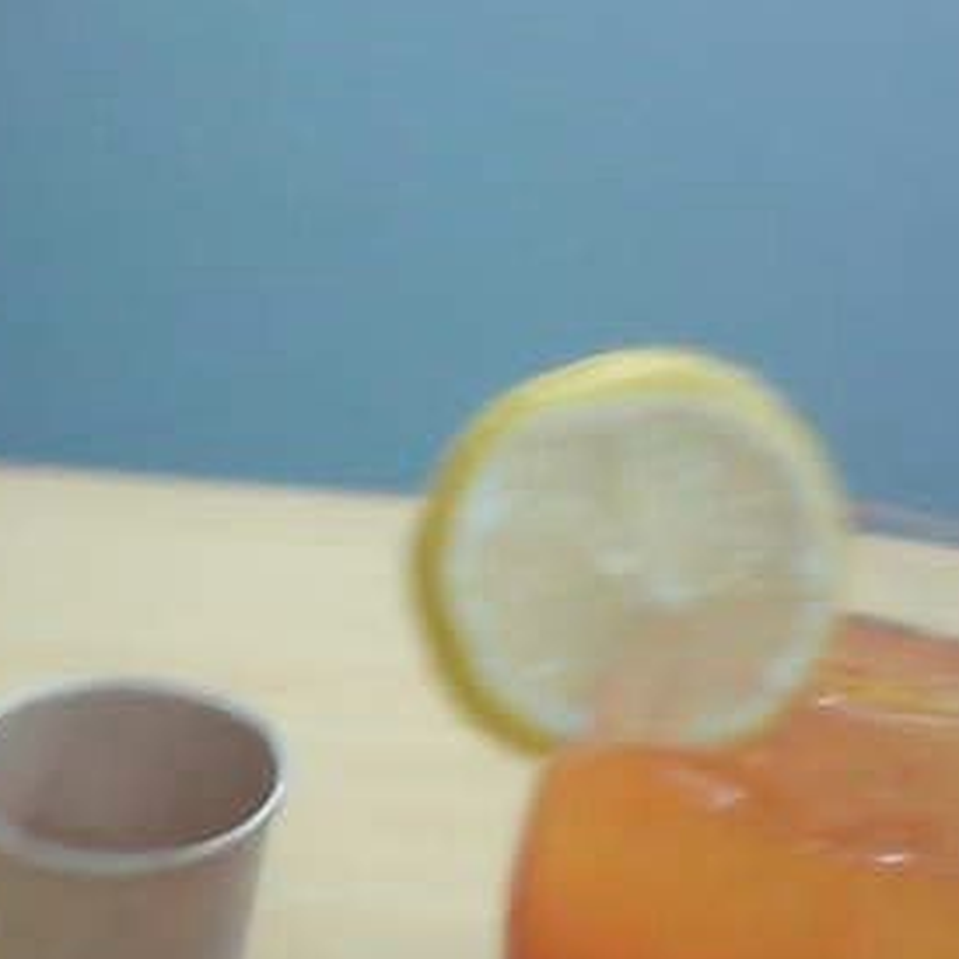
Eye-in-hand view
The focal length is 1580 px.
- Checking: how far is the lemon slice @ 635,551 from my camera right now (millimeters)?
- Approximately 190 millimeters.
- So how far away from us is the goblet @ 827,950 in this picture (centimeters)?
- Approximately 17.8 centimeters.
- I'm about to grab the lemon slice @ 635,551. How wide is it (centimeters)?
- Approximately 5.4 centimeters.
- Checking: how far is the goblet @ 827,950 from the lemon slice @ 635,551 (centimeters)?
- Approximately 5.0 centimeters.
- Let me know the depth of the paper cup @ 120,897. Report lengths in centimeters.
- Approximately 32.5 centimeters.
